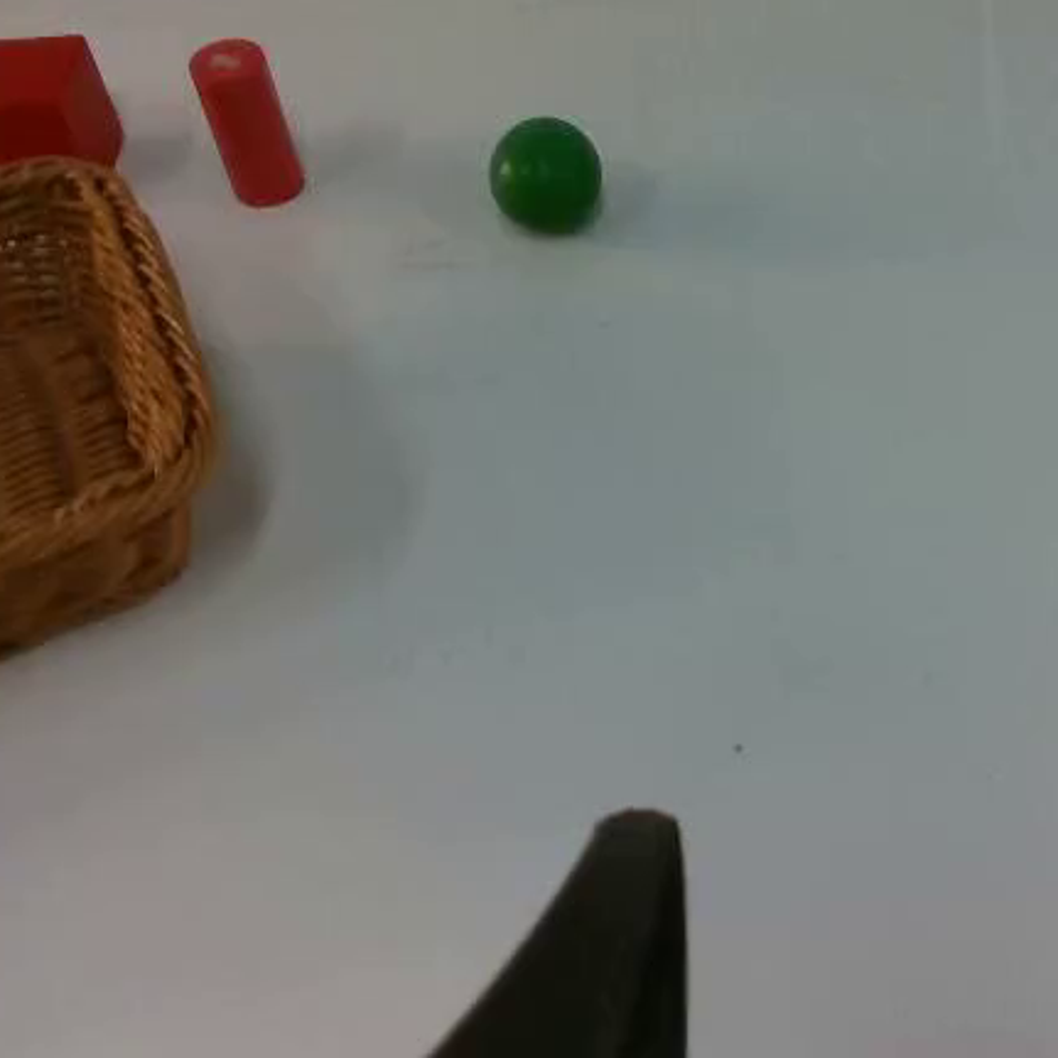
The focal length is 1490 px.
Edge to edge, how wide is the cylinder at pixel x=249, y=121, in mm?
I'd put it at 29 millimeters.
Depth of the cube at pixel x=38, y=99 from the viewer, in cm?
57.4 centimeters from the camera.
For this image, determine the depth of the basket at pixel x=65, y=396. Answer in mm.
Maybe 514 millimeters.
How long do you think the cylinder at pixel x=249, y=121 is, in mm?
I make the cylinder at pixel x=249, y=121 about 67 millimeters.
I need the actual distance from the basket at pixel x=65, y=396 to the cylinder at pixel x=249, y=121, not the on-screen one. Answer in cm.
~14.1 centimeters
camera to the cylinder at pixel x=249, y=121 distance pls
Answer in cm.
Approximately 59.0 centimeters.
